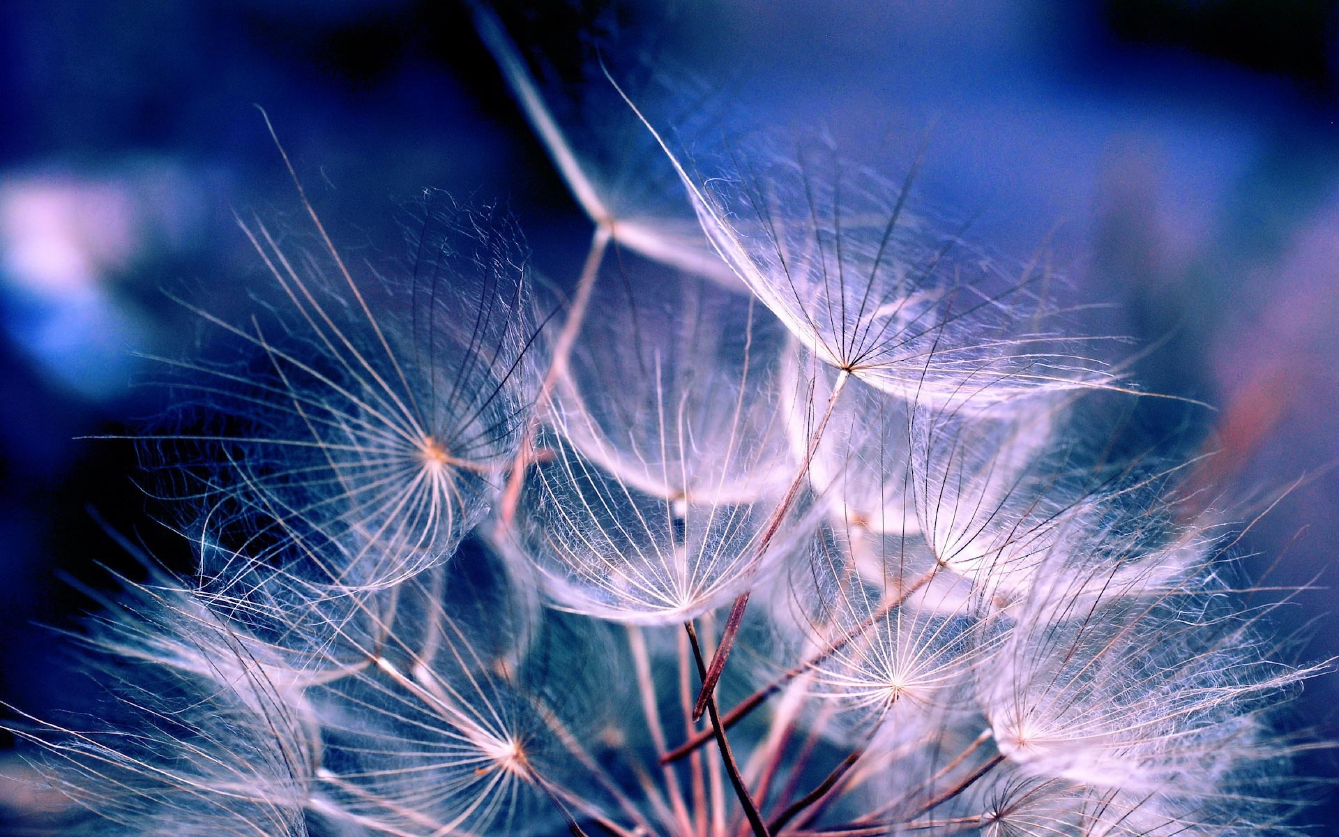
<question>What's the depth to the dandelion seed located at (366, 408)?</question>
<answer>5.6 cm</answer>
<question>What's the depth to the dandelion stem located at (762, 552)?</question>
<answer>4.1 cm</answer>
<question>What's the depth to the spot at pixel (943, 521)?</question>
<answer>4.9 cm</answer>
